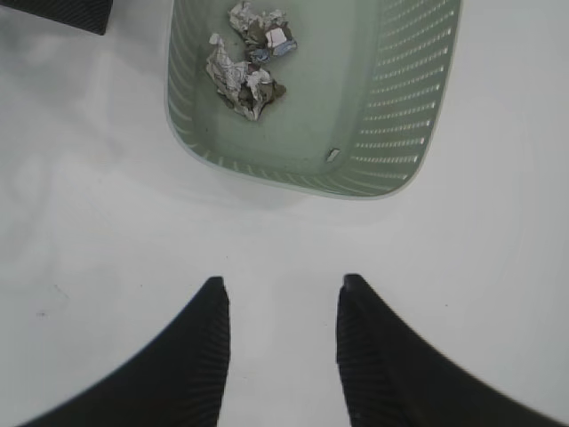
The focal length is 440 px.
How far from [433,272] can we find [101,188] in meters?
0.259

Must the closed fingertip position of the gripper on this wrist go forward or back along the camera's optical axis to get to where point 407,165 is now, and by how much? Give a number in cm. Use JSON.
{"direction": "forward", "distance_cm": 13.7}

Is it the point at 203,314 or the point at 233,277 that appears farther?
the point at 233,277

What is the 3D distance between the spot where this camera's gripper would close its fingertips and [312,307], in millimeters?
219

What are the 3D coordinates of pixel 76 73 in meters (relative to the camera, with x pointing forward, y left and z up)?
(0.297, 0.141, 0.083)

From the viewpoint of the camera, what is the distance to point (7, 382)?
0.286 metres

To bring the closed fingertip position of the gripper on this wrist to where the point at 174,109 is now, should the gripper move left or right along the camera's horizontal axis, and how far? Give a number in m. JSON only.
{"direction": "left", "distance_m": 0.058}

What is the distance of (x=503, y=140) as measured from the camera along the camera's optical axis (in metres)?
0.367

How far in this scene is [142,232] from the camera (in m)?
0.305

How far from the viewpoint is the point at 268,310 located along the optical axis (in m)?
0.324

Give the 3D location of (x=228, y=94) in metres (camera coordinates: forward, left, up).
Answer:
(0.294, 0.039, 0.069)

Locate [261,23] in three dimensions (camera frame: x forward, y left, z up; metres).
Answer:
(0.302, 0.017, 0.119)

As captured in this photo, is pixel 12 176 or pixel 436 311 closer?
pixel 12 176

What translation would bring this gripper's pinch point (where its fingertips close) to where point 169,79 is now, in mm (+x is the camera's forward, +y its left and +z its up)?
(100, 58, 84)

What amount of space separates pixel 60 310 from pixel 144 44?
18.9 cm

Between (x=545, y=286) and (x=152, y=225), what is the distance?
1.075 ft

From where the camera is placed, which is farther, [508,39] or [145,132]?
[508,39]

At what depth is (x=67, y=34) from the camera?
0.296m

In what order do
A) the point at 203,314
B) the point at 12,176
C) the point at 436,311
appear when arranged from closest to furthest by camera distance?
1. the point at 203,314
2. the point at 12,176
3. the point at 436,311

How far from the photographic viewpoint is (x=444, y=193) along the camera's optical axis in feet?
1.166

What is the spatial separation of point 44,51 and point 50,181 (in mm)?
86

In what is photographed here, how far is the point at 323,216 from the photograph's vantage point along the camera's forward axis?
0.334 m

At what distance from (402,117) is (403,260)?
0.398 ft

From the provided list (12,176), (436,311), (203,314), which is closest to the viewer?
(203,314)

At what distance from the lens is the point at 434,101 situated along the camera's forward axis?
0.842 feet

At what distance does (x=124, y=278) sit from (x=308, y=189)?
15.8 centimetres

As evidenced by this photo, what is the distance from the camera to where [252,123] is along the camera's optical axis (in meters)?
0.319
